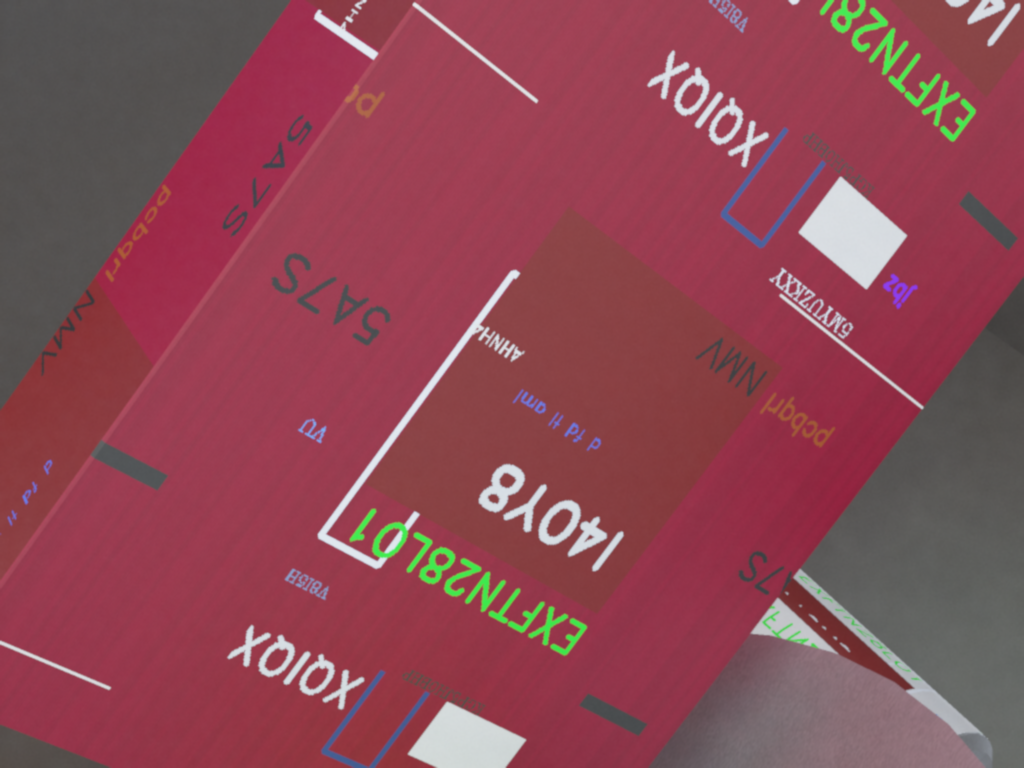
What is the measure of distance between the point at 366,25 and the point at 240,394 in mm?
86

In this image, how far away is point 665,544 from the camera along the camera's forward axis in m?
0.46

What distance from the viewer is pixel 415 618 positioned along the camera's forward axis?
1.434 ft

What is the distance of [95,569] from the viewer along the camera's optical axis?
15.44 inches

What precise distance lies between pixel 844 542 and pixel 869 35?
35.3 cm

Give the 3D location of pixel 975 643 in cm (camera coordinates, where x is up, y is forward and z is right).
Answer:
(-10.3, 69.5, 18.4)

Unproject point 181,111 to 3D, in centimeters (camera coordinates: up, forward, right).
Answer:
(15.9, 102.0, -19.2)

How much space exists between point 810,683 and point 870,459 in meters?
0.07

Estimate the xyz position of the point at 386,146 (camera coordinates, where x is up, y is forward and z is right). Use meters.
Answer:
(0.052, 0.381, -0.027)

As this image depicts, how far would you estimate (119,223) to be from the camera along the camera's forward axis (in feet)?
3.39

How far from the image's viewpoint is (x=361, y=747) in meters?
0.45

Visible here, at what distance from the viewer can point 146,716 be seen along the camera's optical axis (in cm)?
41.4

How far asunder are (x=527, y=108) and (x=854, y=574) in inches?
15.32

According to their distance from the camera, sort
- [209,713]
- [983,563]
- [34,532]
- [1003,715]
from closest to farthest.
[34,532], [209,713], [1003,715], [983,563]

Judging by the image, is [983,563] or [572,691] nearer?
[572,691]

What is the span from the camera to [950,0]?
43.1 cm

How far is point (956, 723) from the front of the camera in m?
0.60

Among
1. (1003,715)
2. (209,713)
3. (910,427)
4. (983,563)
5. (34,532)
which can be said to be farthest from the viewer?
(910,427)

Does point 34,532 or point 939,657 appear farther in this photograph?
point 939,657

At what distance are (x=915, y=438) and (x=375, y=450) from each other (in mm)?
413

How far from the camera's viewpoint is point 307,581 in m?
0.42

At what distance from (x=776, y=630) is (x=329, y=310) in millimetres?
294
